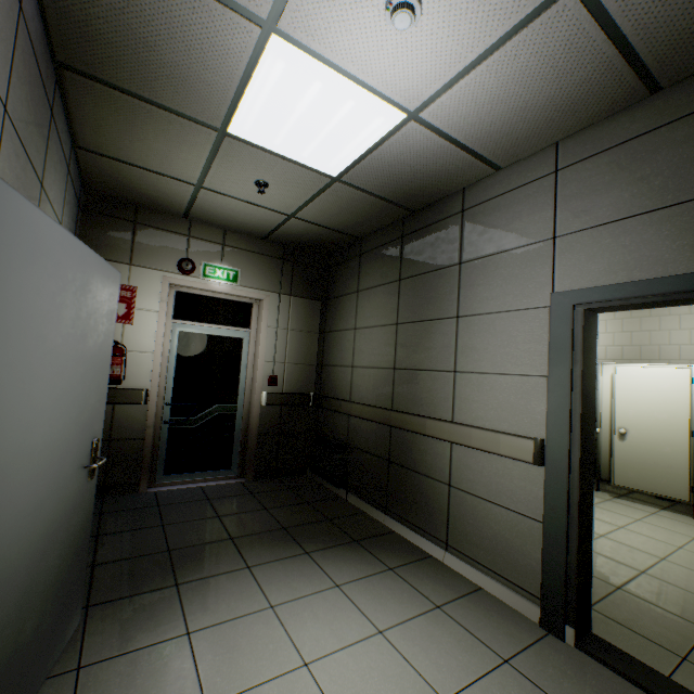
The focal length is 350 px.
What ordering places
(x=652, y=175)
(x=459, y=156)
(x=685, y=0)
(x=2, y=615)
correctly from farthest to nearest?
1. (x=459, y=156)
2. (x=652, y=175)
3. (x=685, y=0)
4. (x=2, y=615)

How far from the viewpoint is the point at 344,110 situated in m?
2.32

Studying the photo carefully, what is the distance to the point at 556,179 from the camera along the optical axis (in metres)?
2.47

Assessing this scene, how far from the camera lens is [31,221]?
3.91ft

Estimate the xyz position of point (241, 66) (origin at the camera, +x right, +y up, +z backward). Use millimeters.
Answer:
(-621, 1646, -2037)

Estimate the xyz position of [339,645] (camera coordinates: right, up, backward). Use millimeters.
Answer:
(-40, -1699, -1974)

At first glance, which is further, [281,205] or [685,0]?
[281,205]

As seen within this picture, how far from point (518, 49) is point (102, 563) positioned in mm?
4246

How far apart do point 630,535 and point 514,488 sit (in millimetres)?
2482

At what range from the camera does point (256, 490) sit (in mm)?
4305

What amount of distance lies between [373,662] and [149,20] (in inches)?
141

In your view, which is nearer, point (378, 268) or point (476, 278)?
point (476, 278)

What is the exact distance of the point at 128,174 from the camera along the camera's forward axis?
10.9 feet

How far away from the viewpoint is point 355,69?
2004 mm

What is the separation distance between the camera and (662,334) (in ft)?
18.9

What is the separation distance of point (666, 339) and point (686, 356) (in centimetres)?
37

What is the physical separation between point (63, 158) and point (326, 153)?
2.04 metres

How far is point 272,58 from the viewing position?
6.45 ft

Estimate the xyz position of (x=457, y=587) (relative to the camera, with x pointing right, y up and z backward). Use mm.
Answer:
(827, -1805, -2607)

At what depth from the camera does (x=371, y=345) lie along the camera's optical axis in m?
4.14

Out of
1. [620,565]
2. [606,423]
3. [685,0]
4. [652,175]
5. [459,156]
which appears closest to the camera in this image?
[685,0]

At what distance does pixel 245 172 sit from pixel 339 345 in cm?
237

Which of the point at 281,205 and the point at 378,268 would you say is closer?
the point at 281,205
